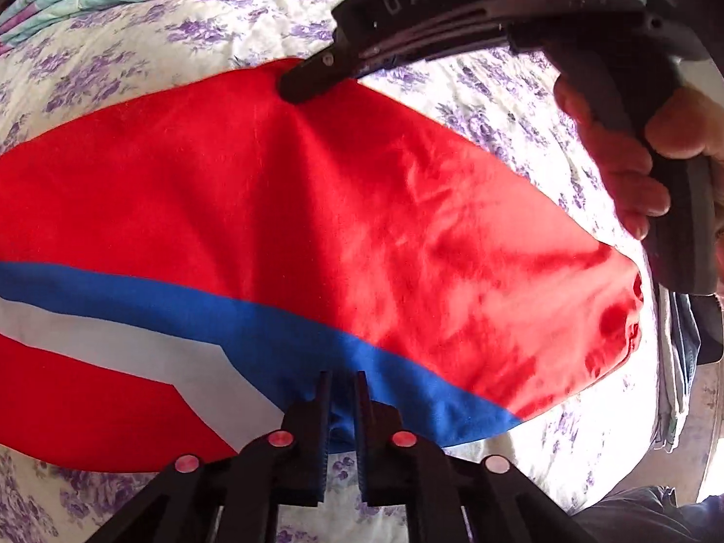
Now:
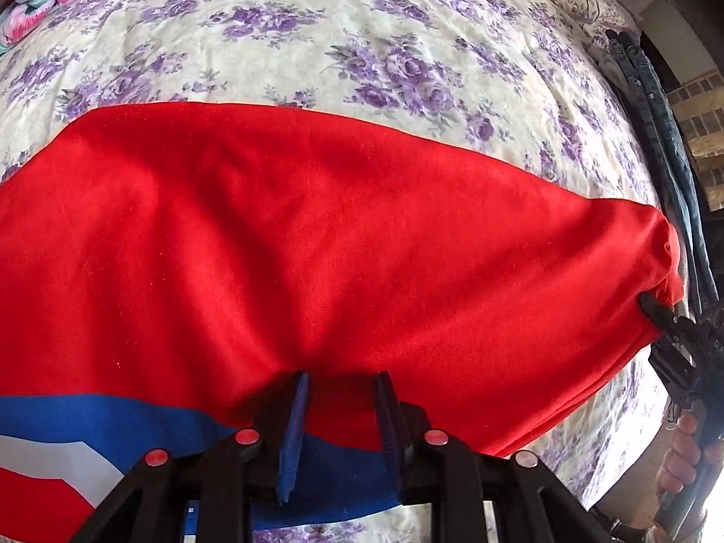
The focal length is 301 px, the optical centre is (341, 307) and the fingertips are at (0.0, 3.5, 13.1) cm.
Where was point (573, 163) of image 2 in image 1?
[579, 211]
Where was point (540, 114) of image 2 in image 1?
[559, 174]
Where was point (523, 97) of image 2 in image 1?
[548, 160]
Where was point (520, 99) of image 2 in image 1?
[547, 161]
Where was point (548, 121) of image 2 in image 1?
[564, 179]
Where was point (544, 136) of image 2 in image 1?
[561, 189]
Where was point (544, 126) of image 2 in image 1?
[562, 182]
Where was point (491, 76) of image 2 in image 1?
[530, 143]
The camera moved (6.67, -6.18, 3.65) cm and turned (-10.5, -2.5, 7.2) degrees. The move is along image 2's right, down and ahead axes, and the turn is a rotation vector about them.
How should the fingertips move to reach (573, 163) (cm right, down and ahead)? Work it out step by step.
Same point in image 1: (579, 211)
Lens distortion: too large to triangulate
Depth by eye: about 15.8 cm
Right of the camera: about 17.8 cm
Down from the camera: about -11.1 cm
Offset = (right, down, depth) - fingertips = (17.8, -11.1, 15.8) - (0.0, 3.5, 13.1) = (17.8, -14.6, 2.7) cm
Would the fingertips close on that exact spot? no
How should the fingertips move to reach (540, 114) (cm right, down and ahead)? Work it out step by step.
Same point in image 1: (559, 174)
Lens distortion: too large to triangulate
Depth by eye: about 15.0 cm
Right of the camera: about 14.7 cm
Down from the camera: about -14.3 cm
Offset = (right, down, depth) - fingertips = (14.7, -14.3, 15.0) - (0.0, 3.5, 13.1) = (14.7, -17.8, 1.9) cm
Would the fingertips close on that exact spot? no
